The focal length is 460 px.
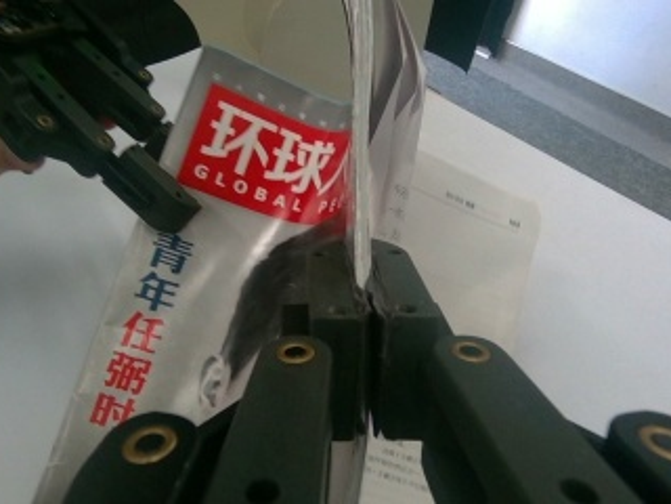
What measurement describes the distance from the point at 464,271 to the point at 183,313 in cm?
19.9

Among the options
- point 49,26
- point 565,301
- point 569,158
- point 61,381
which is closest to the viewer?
point 49,26

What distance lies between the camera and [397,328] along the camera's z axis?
7.8 centimetres

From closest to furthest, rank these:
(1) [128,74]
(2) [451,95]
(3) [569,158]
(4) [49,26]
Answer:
(4) [49,26] < (1) [128,74] < (3) [569,158] < (2) [451,95]

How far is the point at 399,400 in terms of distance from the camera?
0.261 feet

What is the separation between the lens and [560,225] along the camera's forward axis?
37.8 centimetres

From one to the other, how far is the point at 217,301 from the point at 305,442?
0.168 m

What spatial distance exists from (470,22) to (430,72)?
0.470 m

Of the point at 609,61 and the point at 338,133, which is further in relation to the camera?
the point at 609,61

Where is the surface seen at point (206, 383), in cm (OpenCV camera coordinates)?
(-5.9, 6.0, 20.7)

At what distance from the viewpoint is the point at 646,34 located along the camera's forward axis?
4.904 feet

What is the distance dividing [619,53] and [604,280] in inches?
63.31

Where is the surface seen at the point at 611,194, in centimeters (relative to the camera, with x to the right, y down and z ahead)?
(23.9, -5.0, 40.6)

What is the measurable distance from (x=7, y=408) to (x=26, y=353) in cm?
3.6

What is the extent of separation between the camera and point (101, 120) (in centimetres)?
22.0

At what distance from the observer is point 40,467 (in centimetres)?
24.2

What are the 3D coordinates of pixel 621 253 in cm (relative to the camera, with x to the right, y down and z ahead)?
(22.0, 0.1, 36.0)

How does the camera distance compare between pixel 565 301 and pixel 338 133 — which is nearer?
pixel 338 133

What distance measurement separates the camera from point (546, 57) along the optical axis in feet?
5.794

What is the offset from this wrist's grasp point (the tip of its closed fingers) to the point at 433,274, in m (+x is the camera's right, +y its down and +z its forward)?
(0.063, 0.009, 0.204)

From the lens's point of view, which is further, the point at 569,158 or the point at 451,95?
the point at 451,95

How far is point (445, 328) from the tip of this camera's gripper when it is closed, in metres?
0.037

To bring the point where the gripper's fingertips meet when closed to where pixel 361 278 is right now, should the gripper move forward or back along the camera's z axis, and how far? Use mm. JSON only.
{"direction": "back", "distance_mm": 20}

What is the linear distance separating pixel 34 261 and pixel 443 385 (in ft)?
1.183

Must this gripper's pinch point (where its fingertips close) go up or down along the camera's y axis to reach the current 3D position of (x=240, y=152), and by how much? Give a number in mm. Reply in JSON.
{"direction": "up", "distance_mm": 53}

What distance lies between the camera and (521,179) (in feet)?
1.358

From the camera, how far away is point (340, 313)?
0.081 m
